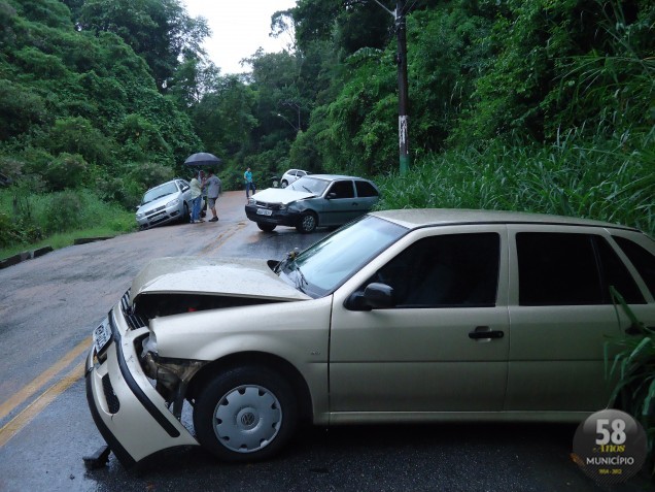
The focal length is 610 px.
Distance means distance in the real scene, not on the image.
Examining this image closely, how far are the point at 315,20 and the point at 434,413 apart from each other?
1184 inches

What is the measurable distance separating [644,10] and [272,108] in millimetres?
61897

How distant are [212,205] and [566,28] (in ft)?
40.0

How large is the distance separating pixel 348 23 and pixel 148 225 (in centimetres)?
1688

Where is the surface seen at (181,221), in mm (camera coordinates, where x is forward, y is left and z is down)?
(20922, 4969, -843)

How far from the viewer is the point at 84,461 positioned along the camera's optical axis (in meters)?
3.69

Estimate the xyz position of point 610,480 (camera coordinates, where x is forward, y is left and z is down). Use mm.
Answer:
(3561, -1641, 1357)

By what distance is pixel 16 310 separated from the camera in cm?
791

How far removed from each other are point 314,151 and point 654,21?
42725 millimetres

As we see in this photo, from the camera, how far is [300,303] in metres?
3.79

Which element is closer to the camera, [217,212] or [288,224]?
[288,224]

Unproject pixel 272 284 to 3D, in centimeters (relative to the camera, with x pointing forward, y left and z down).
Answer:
(418, 38, 26)

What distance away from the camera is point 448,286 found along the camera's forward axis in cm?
394

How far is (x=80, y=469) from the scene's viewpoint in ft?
12.0

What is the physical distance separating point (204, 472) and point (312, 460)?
0.65m

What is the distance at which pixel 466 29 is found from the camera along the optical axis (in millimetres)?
19562

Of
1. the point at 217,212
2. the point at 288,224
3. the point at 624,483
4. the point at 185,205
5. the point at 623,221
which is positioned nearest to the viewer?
the point at 624,483

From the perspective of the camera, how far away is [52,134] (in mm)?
29797

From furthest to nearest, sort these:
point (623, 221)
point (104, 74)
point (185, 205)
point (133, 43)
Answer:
point (133, 43), point (104, 74), point (185, 205), point (623, 221)

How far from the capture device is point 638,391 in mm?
3801

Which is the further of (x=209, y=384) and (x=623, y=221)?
(x=623, y=221)

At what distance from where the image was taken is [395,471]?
3.64 meters

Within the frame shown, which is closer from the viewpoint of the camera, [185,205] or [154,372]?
[154,372]
